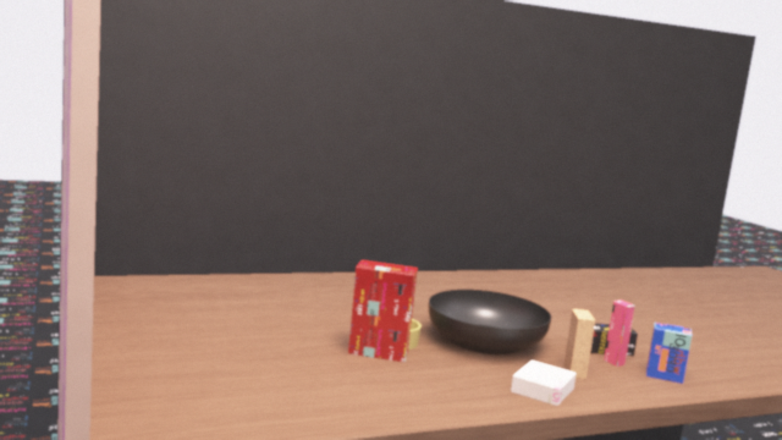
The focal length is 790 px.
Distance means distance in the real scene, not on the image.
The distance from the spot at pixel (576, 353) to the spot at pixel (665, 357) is 12.5 centimeters.
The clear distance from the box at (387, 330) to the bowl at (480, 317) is 4.6 centimeters.
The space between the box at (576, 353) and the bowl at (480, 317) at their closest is 3.2 centimeters.
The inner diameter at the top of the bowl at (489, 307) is 16.8 centimeters.
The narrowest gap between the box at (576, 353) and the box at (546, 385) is 3.3 centimeters.
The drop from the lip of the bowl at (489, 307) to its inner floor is 4.5 centimeters.
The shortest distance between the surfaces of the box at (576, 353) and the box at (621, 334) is 5.5 centimeters.
